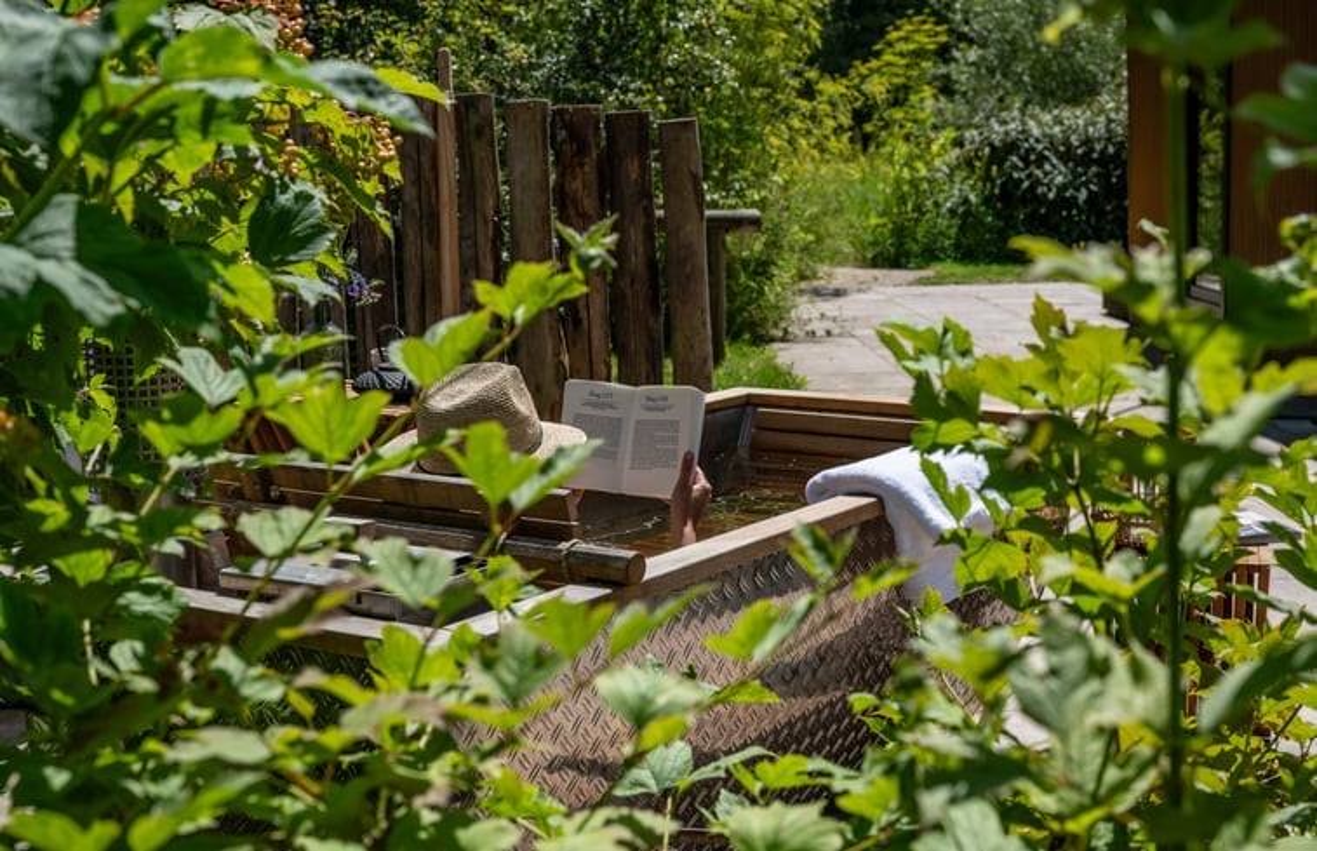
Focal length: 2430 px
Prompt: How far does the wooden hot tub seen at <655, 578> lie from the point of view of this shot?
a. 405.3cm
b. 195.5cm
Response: a

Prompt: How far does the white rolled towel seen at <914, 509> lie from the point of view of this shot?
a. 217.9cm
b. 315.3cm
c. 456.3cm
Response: c

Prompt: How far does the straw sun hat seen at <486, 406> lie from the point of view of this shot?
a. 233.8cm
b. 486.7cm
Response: b

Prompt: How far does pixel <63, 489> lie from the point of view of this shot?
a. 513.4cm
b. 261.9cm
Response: b

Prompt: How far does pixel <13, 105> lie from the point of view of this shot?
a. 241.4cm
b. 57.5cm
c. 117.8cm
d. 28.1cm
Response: a

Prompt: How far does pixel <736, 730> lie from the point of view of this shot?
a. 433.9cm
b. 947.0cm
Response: a

